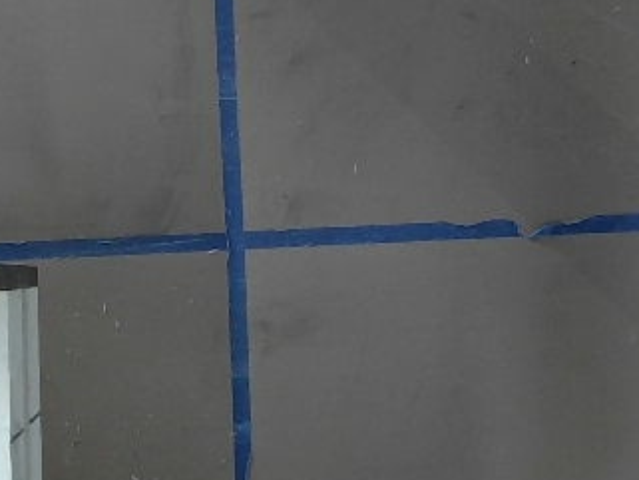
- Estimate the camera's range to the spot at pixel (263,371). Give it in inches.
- About 20.0 inches.
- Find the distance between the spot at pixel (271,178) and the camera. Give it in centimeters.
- About 50.3 centimeters.
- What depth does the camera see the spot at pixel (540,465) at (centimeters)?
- About 53.1 centimeters.
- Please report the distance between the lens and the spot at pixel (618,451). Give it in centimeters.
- About 53.6 centimeters.
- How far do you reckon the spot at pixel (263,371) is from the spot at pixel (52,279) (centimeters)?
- About 12.6 centimeters.
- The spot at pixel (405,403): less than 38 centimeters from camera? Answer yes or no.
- No.
